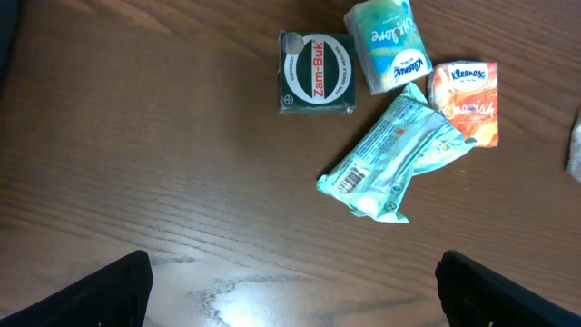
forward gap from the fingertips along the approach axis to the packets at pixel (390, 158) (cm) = 14.8
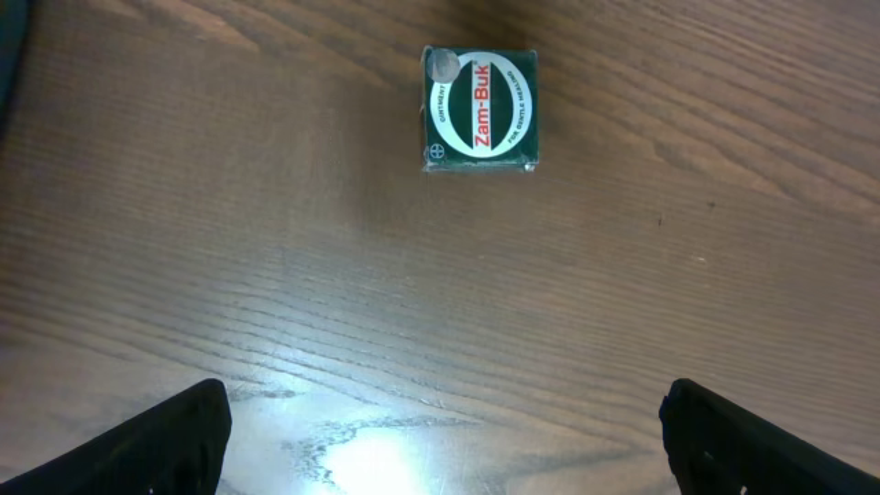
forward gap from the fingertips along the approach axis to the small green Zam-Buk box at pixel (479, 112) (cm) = 17.6
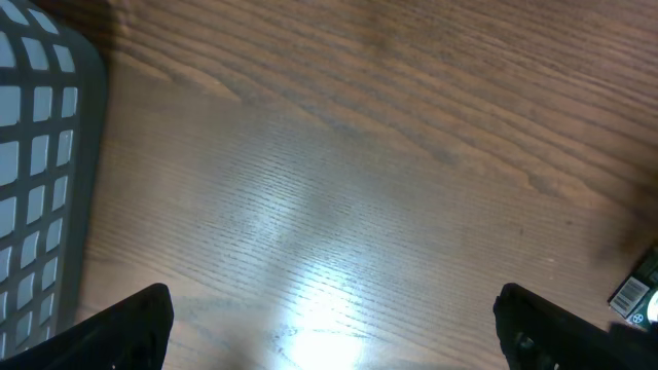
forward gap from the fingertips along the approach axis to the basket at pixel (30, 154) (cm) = 12.3
